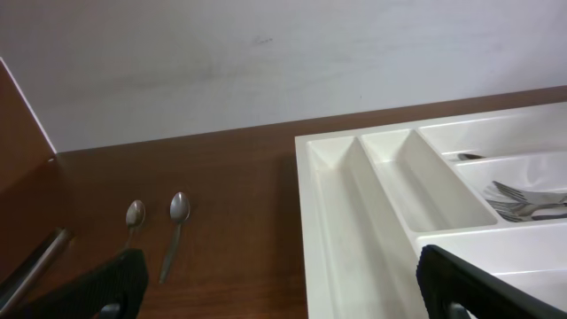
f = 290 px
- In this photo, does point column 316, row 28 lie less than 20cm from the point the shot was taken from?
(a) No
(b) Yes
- a
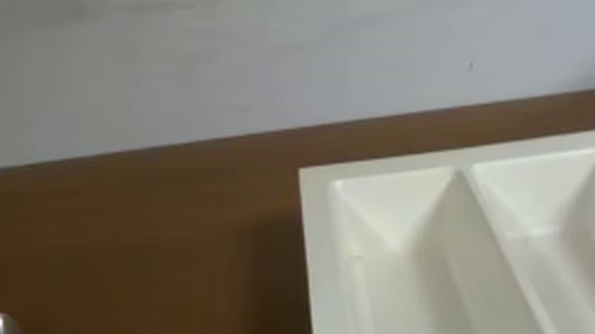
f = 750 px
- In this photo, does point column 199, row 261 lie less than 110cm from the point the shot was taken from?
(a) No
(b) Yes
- b
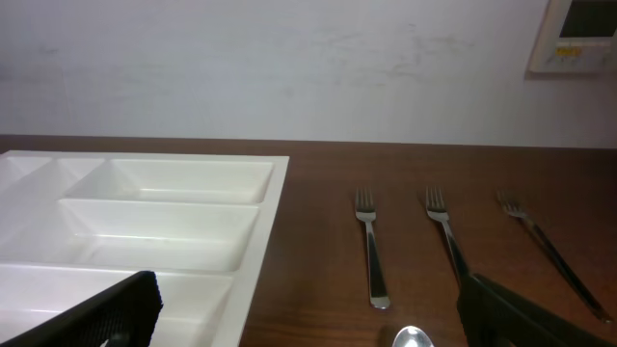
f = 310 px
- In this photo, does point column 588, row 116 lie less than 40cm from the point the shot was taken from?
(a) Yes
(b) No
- b
